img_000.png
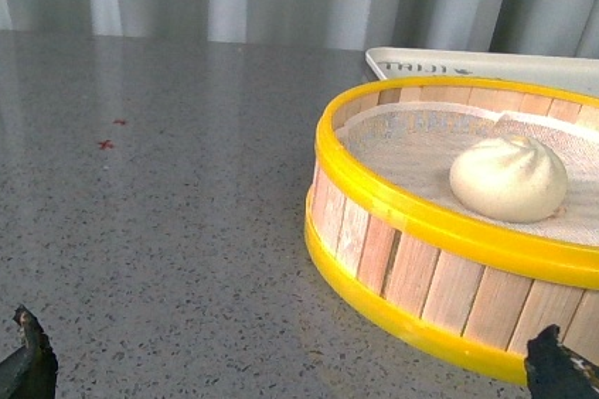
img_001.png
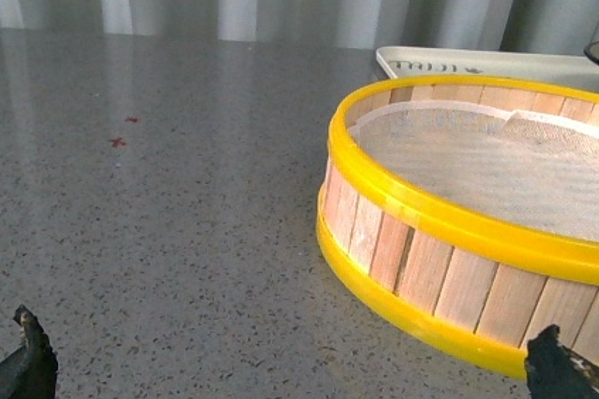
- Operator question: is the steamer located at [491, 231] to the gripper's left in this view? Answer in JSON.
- {"value": false}
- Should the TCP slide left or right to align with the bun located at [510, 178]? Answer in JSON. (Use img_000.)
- {"value": "right"}
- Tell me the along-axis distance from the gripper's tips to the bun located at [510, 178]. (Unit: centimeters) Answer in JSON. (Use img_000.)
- {"value_cm": 18.2}
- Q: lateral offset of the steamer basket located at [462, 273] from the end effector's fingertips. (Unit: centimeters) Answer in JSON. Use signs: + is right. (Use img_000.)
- {"right_cm": 8.0}
